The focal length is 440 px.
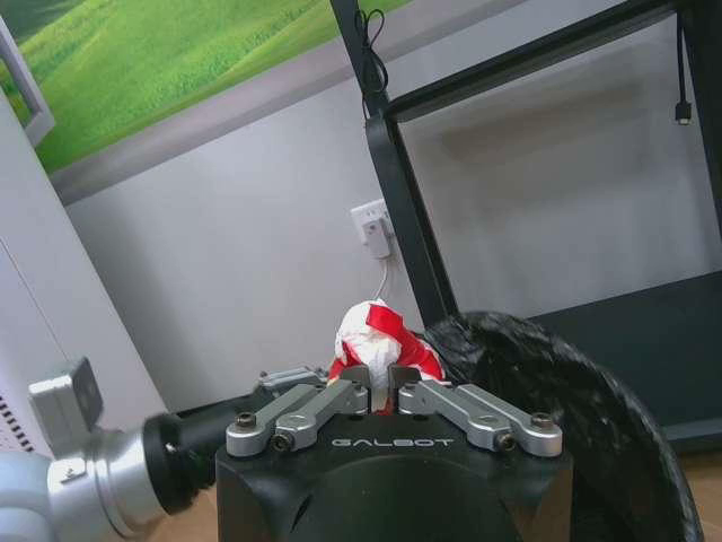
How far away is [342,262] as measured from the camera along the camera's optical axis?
102.7 centimetres

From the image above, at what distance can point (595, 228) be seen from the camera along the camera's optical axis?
35.89 inches

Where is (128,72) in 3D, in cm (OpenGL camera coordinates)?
(-51.1, 45.2, -98.1)

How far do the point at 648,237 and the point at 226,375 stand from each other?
1.04 m

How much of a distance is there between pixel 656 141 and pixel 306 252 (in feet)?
2.46

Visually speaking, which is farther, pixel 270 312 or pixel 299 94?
pixel 270 312

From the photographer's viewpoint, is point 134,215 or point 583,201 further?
point 134,215

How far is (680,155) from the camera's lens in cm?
84.6

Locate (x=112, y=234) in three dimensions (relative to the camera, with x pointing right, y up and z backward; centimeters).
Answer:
(-61.5, 10.1, -110.8)

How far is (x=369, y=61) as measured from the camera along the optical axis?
77.7cm

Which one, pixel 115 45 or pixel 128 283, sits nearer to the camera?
pixel 115 45

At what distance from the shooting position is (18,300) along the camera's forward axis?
2.415 feet

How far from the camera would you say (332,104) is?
0.93 meters

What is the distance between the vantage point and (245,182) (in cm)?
101.0

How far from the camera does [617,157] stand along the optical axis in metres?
0.87

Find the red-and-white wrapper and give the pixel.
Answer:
(378, 342)

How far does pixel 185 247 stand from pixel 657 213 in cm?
105.0

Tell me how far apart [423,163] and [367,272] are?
0.28 metres
